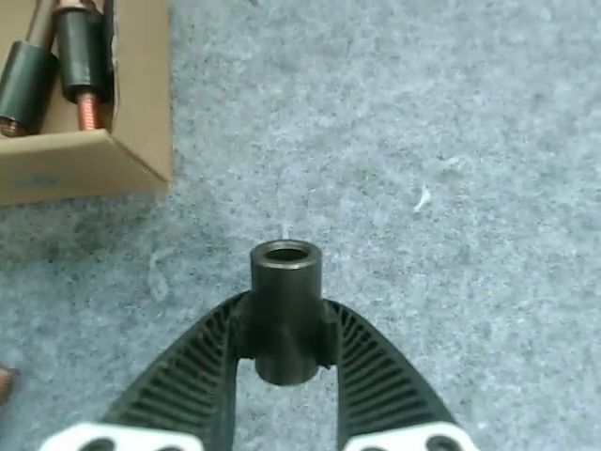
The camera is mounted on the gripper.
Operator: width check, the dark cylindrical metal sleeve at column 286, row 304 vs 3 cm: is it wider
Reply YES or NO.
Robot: NO
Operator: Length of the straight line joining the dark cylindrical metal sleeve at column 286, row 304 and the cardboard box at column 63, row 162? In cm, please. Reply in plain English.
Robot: ~9.3 cm
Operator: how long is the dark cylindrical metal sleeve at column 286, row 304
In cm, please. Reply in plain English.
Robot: About 3.8 cm.
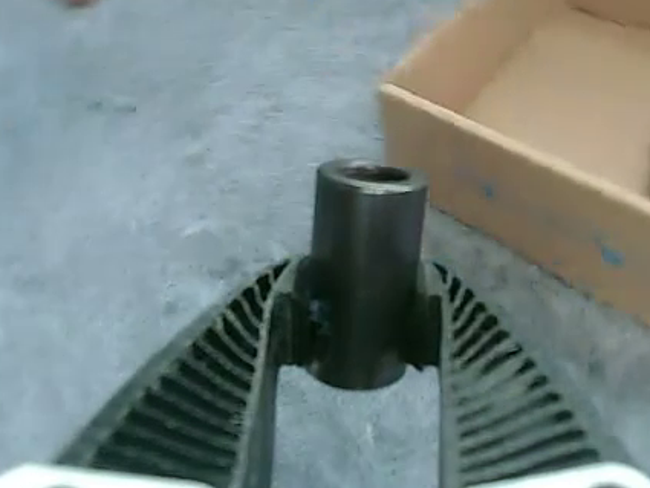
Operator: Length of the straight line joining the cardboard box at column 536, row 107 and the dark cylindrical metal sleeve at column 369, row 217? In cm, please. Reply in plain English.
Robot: ~20.3 cm
